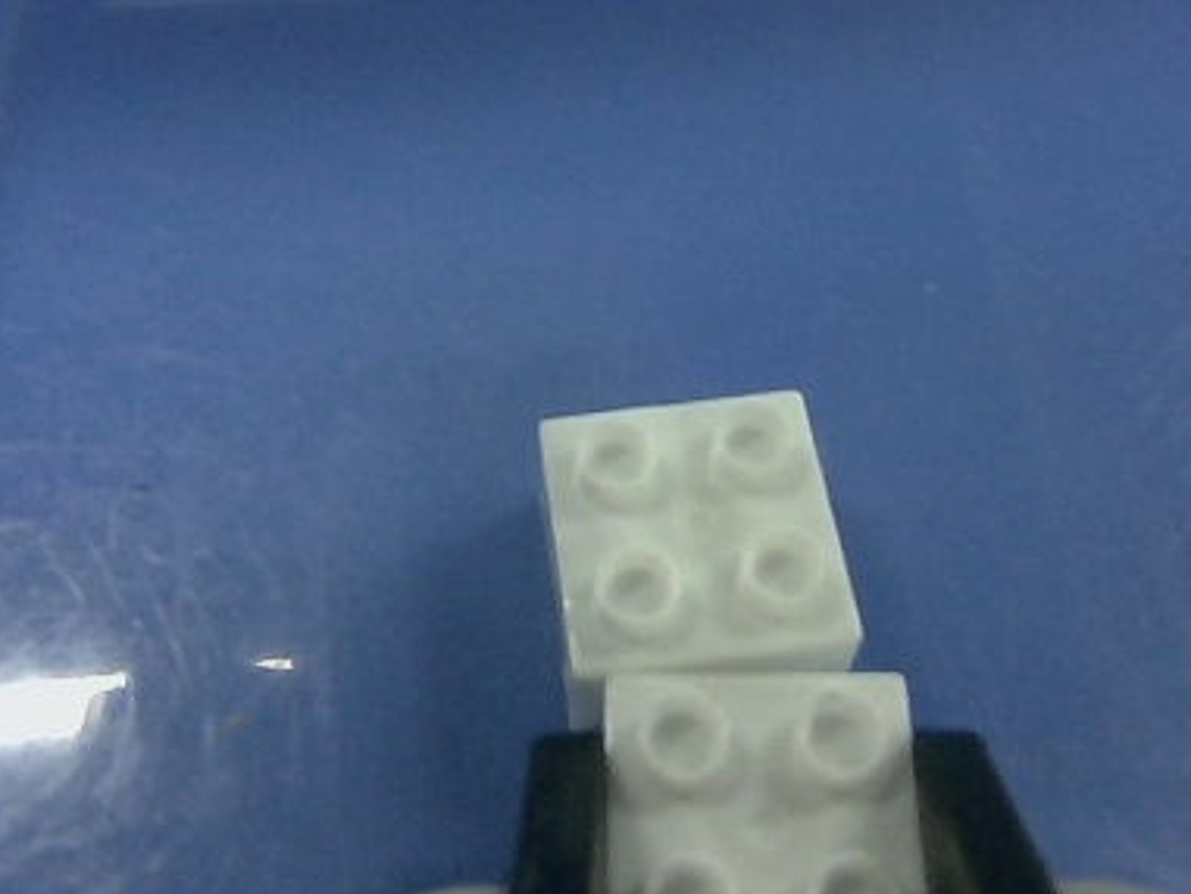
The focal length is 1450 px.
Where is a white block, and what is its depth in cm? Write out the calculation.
Location: (689, 511)
Edges: (559, 573), (835, 538)
Apparent span = sqrt((835 - 559)**2 + (573 - 538)**2) = 278 px
Actual span ~ 3.1 cm
Depth = focal length * actual span / apparent span = 1450 * 3.1 / 278 = 16.2 cm
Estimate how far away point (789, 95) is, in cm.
23.0
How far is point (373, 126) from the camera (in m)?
0.22
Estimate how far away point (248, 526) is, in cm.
18.3
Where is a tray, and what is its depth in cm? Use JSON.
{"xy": [257, 89], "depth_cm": 22.6}
